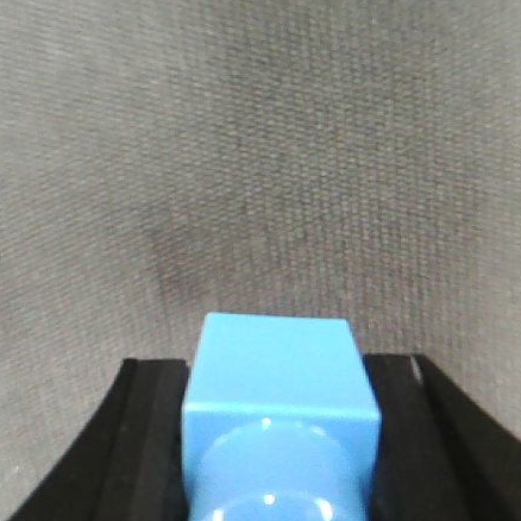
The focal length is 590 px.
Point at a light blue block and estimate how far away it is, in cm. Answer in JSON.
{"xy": [281, 416], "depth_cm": 8.3}
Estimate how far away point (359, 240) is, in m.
0.16
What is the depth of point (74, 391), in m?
0.17
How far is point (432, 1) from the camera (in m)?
0.14
